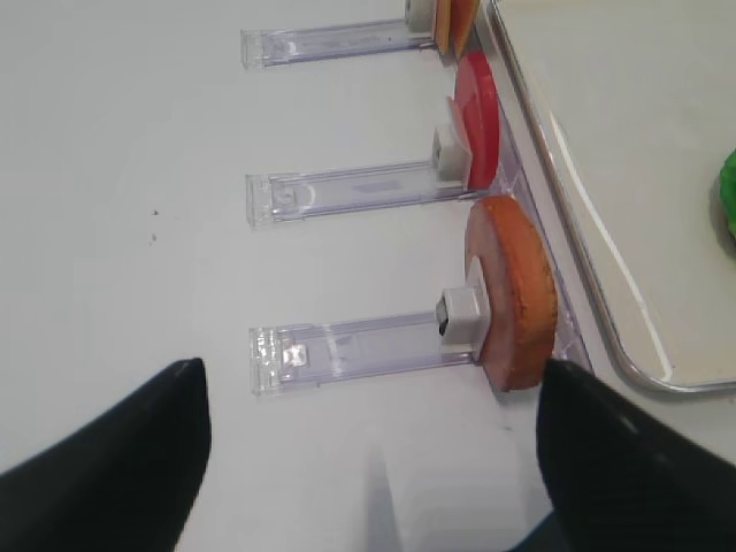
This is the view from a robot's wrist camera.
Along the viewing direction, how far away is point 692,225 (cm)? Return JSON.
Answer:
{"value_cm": 36.0}
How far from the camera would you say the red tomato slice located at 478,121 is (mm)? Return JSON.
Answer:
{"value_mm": 327}
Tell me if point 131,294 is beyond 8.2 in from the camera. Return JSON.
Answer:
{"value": true}
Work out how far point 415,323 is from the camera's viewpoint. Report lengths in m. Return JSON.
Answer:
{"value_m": 0.332}
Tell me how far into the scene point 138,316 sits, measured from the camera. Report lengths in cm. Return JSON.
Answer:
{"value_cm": 34.1}
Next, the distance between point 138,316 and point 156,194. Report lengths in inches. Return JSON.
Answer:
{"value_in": 3.6}
